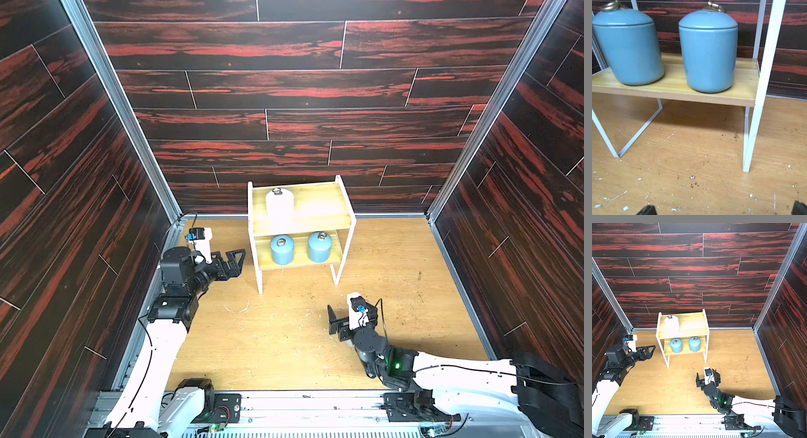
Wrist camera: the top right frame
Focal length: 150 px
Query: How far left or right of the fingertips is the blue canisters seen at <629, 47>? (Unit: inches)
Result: left 4.9 inches
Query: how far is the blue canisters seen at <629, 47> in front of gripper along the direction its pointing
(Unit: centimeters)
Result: 15.6 centimeters
